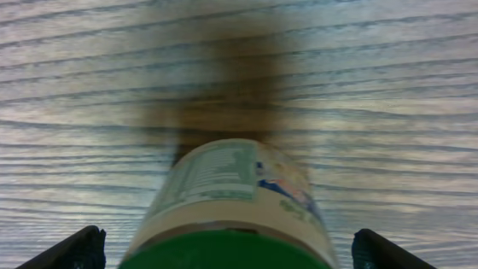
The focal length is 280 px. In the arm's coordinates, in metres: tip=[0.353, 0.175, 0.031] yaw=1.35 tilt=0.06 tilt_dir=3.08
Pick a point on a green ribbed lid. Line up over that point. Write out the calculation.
Green ribbed lid: at (219, 262)
Where the gripper would land: (236, 186)
Error right in the picture ~ -0.002 m
Error up in the picture ~ 0.024 m (as if seen from straight overhead; perspective puts the point's pixel below the landing spot)
Picture right, in the arm's axes = (cos(yaw), sin(yaw)) = (cos(1.35), sin(1.35)) = (0.219, 0.976)
Picture up, in the arm's axes = (-sin(yaw), cos(yaw)) = (-0.976, 0.219)
Move = error right * picture right + error up * picture up = -0.002 * (0.219, 0.976) + 0.024 * (-0.976, 0.219) = (-0.024, 0.003) m
Target = tip + move = (0.353, 0.175) + (-0.024, 0.003) = (0.329, 0.178) m
Length of the move = sqrt((-0.024)**2 + 0.003**2) = 0.024 m
Lined up before moving (within 0.02 m)? 0.024 >= 0.02, so no
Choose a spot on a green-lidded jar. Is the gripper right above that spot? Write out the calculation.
Green-lidded jar: at (231, 239)
Where the gripper would land: (236, 186)
Error right in the picture ~ -0.001 m
Error up in the picture ~ 0.025 m (as if seen from straight overhead; perspective puts the point's pixel below the landing spot)
Picture right, in the arm's axes = (cos(yaw), sin(yaw)) = (cos(1.35), sin(1.35)) = (0.219, 0.976)
Picture up, in the arm's axes = (-sin(yaw), cos(yaw)) = (-0.976, 0.219)
Move = error right * picture right + error up * picture up = -0.001 * (0.219, 0.976) + 0.025 * (-0.976, 0.219) = (-0.025, 0.004) m
Target = tip + move = (0.353, 0.175) + (-0.025, 0.004) = (0.328, 0.179) m
Length of the move = sqrt((-0.025)**2 + 0.004**2) = 0.025 m
Lined up (within 0.02 m)? 0.025 >= 0.02, so no
